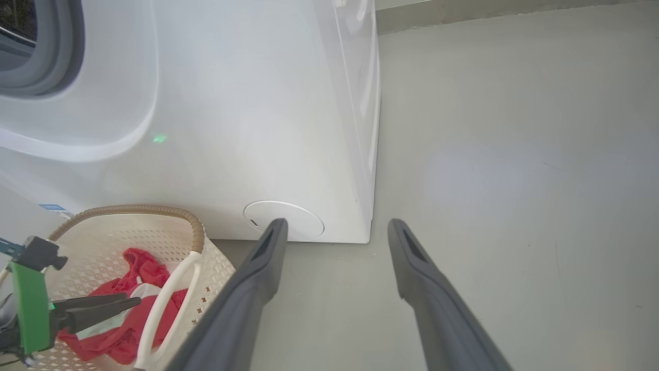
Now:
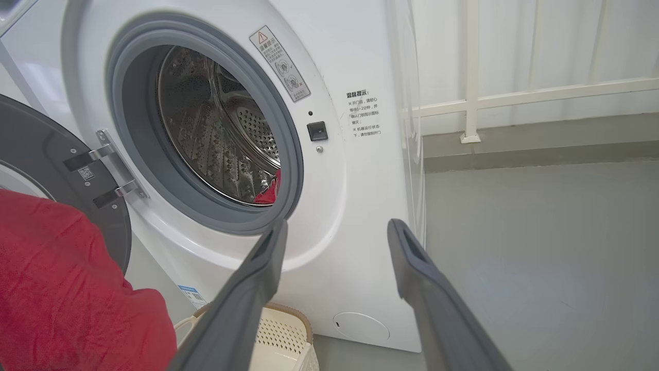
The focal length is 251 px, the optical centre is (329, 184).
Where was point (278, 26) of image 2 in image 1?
out of view
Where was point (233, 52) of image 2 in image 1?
out of view
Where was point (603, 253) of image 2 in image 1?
[597, 104]
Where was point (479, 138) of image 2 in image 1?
out of view
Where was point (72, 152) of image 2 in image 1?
out of view
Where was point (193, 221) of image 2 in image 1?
out of view
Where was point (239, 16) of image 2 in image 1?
out of view
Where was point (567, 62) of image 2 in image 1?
out of view
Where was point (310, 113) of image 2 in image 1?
out of view
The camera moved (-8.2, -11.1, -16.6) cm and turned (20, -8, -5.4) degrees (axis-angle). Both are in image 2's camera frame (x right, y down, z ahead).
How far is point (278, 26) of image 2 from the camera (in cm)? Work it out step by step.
In image 1: out of view, so can't triangulate
Depth by eye ≈ 24.7 cm
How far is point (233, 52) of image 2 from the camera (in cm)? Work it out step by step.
In image 1: out of view, so can't triangulate
Depth by eye ≈ 27.6 cm
